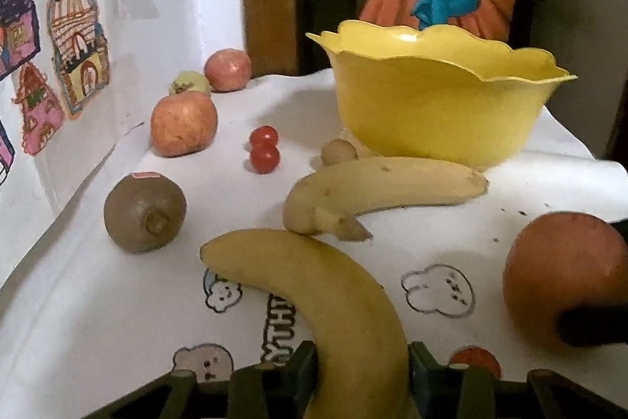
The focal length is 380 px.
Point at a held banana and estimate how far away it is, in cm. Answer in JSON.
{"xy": [339, 313], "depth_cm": 14.8}
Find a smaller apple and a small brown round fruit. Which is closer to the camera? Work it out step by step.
Smaller apple: pixel (227, 70), depth ~ 43.6 cm
Small brown round fruit: pixel (339, 152), depth ~ 28.6 cm
Compare the depths: 28.6 < 43.6
Answer: small brown round fruit
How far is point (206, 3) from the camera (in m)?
0.432
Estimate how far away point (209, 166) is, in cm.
30.7
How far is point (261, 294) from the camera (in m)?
0.200
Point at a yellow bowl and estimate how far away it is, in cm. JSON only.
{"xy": [441, 108], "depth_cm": 23.1}
